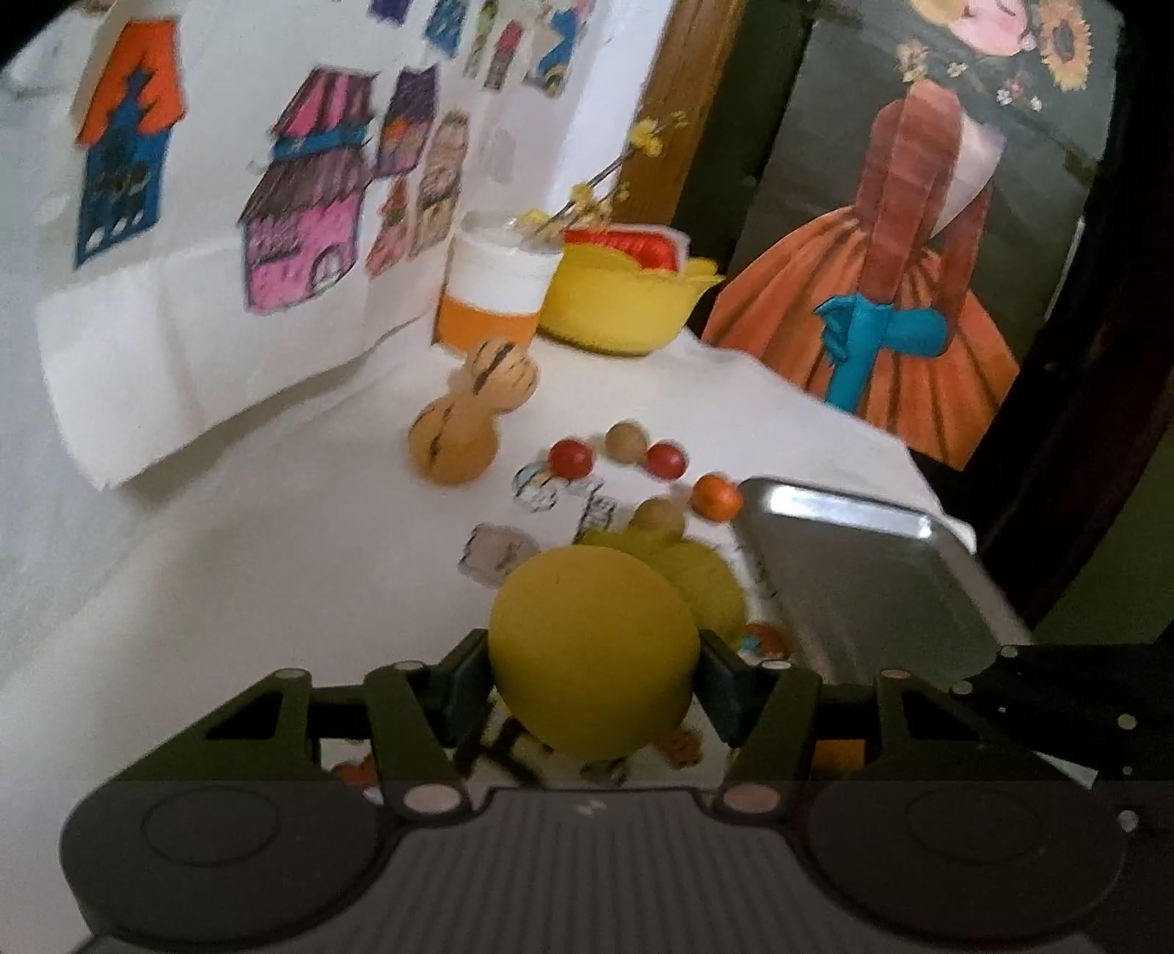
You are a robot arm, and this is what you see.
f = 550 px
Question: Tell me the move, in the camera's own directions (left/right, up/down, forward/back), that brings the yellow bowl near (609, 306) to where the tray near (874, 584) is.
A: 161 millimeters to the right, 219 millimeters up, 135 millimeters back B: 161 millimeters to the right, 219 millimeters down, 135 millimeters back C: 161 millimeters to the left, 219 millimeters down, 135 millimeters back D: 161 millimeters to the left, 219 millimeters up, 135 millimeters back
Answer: B

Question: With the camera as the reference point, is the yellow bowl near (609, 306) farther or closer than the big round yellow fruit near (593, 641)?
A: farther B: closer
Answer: A

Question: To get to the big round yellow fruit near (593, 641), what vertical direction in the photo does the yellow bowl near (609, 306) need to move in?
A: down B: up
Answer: A

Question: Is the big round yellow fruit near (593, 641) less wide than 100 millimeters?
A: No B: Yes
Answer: B

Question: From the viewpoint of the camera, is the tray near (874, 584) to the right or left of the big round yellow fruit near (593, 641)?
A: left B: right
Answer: B

